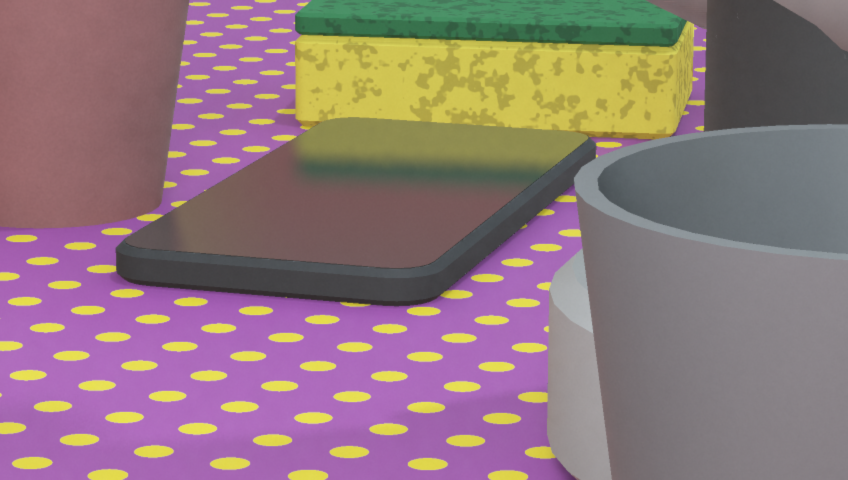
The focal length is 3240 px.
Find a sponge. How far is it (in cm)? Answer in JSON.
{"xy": [496, 64], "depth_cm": 84.9}
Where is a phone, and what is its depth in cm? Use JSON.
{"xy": [359, 212], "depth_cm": 72.9}
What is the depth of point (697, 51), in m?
0.97
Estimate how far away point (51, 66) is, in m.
0.73
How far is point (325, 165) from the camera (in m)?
0.78
